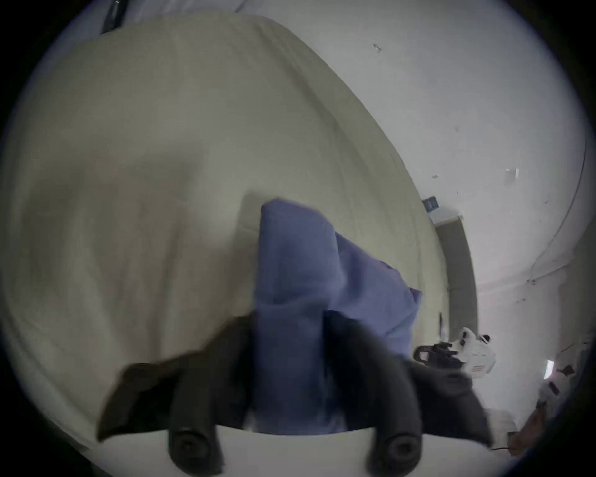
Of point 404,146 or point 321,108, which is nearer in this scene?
point 321,108

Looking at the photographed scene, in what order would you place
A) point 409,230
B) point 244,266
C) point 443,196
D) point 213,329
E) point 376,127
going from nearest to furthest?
point 213,329
point 244,266
point 409,230
point 376,127
point 443,196

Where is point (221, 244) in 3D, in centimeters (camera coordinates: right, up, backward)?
(-4.9, -0.3, -10.5)

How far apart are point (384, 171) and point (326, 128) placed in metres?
0.28

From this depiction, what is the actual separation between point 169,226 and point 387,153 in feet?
2.63

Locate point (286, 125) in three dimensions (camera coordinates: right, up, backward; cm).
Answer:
(-1.5, 13.8, -18.5)

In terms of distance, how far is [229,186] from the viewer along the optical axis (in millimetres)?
118

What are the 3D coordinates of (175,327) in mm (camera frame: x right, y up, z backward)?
(-67, -48, -73)

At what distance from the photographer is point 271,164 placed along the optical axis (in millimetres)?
152

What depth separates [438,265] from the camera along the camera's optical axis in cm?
98.0

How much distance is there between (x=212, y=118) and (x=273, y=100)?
110mm

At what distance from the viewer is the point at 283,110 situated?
0.19 m

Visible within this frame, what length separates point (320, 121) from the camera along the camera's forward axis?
0.26 meters

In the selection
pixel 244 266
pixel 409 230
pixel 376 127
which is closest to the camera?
pixel 244 266

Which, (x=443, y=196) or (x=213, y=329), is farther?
(x=443, y=196)

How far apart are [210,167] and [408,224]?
0.56 m

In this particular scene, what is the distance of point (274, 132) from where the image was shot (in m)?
0.17

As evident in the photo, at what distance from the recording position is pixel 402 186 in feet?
2.04

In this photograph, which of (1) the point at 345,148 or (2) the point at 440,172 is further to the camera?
(2) the point at 440,172

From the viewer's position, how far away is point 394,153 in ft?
2.73

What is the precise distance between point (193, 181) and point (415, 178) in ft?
4.75

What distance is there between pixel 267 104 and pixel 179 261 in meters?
0.20

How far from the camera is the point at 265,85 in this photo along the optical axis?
0.18m
